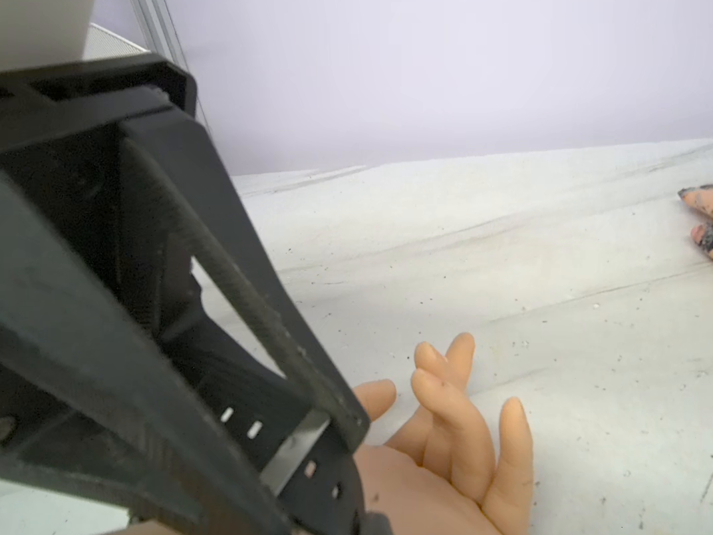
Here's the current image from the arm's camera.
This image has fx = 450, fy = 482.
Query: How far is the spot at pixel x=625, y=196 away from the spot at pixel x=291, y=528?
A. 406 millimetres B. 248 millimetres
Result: A. 406 millimetres
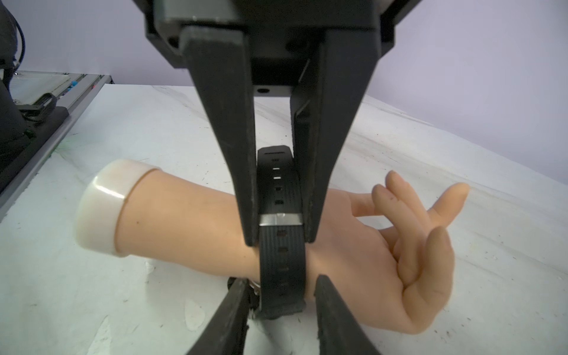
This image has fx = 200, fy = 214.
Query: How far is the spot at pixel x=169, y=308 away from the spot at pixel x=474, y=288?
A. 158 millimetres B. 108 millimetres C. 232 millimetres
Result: C. 232 millimetres
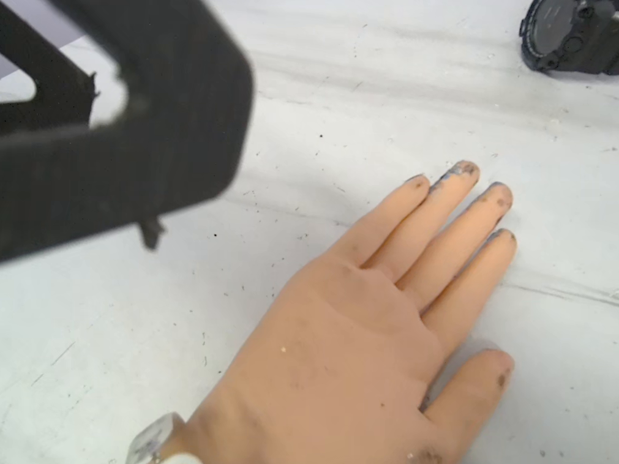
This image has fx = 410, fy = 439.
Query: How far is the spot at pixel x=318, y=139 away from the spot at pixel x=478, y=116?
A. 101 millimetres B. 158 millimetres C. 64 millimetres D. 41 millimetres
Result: A. 101 millimetres
